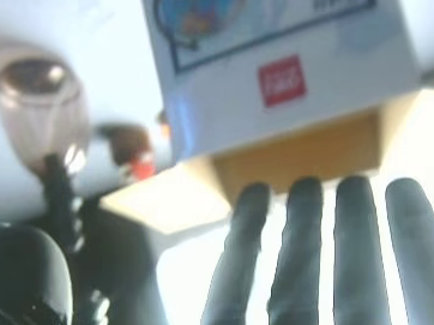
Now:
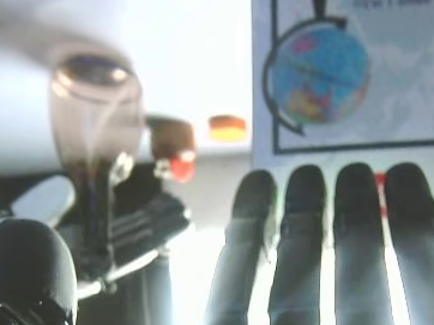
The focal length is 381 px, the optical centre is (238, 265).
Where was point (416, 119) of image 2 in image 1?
[295, 6]
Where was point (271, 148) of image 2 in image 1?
[173, 70]
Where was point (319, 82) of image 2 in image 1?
[203, 0]
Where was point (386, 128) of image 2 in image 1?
[270, 23]
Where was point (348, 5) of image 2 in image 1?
out of view
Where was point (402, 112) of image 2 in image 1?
[280, 5]
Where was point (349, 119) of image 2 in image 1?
[235, 23]
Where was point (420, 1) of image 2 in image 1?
out of view
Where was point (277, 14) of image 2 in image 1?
out of view
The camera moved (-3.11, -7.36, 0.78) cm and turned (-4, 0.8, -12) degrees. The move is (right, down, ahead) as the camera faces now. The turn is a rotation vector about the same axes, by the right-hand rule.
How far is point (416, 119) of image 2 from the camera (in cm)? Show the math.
In image 1: (295, 6)
Lens distortion: too large to triangulate
Depth by eye ≈ 18.9 cm
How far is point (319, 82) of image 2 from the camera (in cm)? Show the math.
In image 1: (203, 0)
Lens distortion: too large to triangulate
Depth by eye ≈ 19.4 cm
